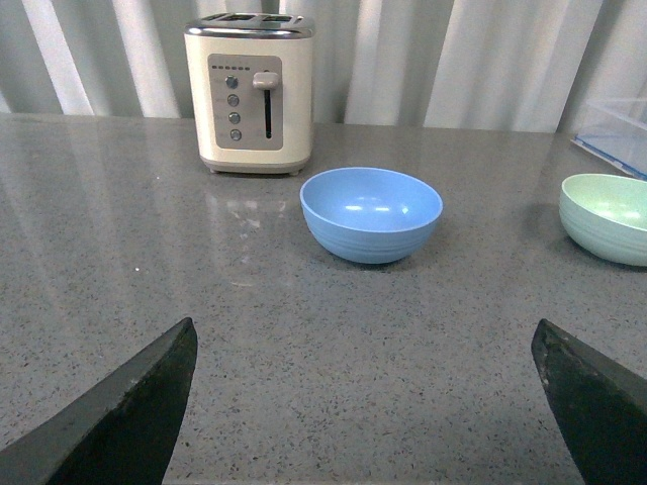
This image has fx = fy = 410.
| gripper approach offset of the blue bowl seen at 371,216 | 327 millimetres. |
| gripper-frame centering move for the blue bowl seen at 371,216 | Right 45 millimetres / down 124 millimetres. |
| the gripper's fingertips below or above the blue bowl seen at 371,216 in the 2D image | Below. |
